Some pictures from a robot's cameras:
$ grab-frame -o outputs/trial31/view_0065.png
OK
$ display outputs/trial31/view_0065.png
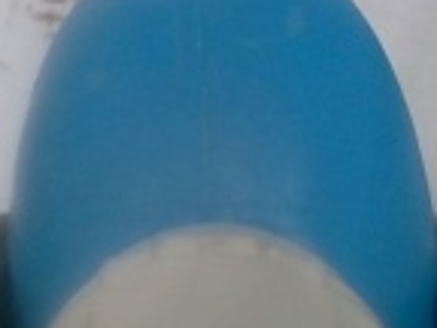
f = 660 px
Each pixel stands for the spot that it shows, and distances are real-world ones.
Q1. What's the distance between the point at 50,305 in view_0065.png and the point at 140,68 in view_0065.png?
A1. ~3.0 centimetres.

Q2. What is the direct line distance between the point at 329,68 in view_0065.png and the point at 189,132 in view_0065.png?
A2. ~2.0 centimetres.

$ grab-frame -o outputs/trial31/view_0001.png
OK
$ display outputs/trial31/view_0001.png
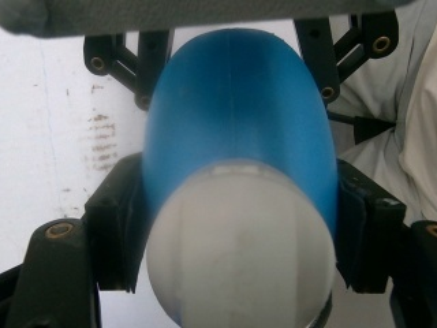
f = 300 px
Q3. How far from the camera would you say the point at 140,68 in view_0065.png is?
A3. ~8.0 centimetres.

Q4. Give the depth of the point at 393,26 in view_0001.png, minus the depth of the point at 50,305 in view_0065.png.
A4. 2.5 centimetres.

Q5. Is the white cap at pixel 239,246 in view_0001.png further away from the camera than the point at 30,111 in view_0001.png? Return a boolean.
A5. False

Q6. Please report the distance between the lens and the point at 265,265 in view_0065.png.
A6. ~6.2 centimetres.

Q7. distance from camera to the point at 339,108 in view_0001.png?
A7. ~51.0 centimetres.

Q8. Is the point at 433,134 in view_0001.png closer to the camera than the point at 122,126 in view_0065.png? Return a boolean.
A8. False

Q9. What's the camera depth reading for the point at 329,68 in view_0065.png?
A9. ~8.3 centimetres.

